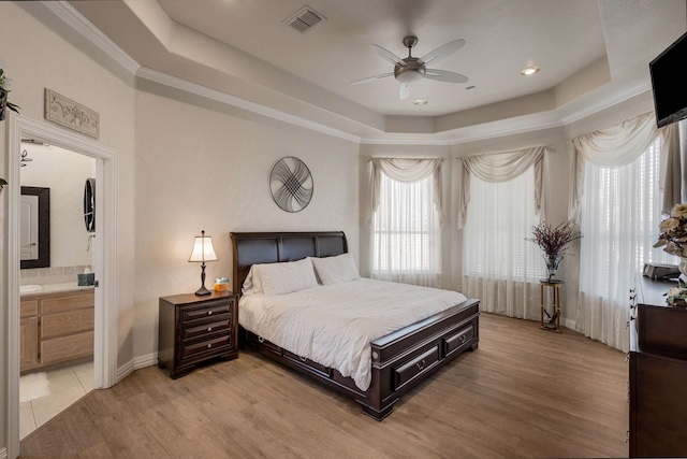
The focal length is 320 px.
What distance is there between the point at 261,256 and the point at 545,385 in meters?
3.15

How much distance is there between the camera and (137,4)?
2238 millimetres

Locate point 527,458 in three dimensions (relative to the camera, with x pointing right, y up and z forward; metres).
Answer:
(1.07, -1.33, 1.86)

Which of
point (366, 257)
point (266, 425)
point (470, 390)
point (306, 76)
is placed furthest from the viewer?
point (366, 257)

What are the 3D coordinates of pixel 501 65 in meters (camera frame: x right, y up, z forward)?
(1.72, 1.78, 3.46)

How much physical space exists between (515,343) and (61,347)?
192 inches

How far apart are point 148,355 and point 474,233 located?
4702 mm

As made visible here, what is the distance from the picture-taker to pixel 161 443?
204 centimetres

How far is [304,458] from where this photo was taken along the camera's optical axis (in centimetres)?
192

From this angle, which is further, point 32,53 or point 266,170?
point 266,170

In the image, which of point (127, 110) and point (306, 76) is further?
point (306, 76)

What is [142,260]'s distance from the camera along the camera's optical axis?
3.07 meters

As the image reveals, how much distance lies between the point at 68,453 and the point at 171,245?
1.78 meters

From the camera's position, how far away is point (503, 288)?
4949 mm

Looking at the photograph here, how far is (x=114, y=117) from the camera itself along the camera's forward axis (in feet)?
8.94

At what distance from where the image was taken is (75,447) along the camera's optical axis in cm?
200

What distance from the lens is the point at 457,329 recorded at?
3.27 m

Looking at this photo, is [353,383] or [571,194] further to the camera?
[571,194]

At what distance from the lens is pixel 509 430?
2.17 meters

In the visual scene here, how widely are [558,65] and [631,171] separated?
4.54ft

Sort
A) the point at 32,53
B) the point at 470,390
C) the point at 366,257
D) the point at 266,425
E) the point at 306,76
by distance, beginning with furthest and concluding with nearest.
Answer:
1. the point at 366,257
2. the point at 306,76
3. the point at 470,390
4. the point at 266,425
5. the point at 32,53

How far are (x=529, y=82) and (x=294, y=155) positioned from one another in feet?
10.2

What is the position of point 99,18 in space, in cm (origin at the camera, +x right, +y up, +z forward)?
(-156, 134, 204)
